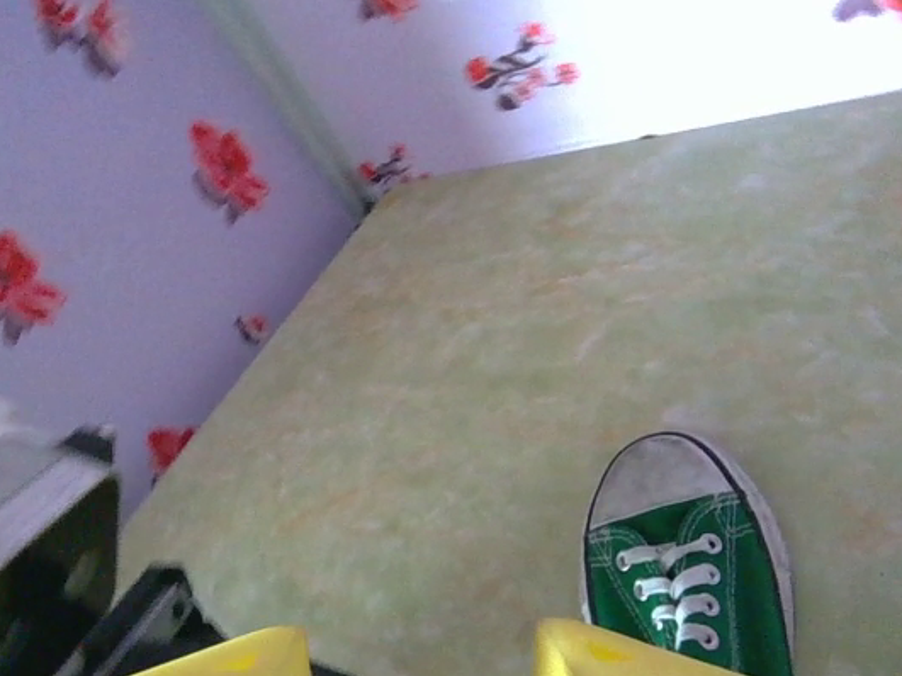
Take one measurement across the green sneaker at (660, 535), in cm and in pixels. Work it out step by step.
Actual size ≈ 9.2 cm
Opposite edges: (590, 512), (788, 578)
Size in the image = √((788 - 590)² + (578 - 512)²) = 209 px
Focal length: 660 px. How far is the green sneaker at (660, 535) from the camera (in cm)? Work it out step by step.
Depth = focal length · actual size / size in the image = 660 · 9.2 / 209 = 29.1 cm
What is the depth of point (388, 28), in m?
0.668
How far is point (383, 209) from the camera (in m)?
0.815
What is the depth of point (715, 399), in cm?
38.6
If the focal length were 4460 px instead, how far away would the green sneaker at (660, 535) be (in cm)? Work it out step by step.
Depth = focal length · actual size / size in the image = 4460 · 9.2 / 209 = 196.3 cm
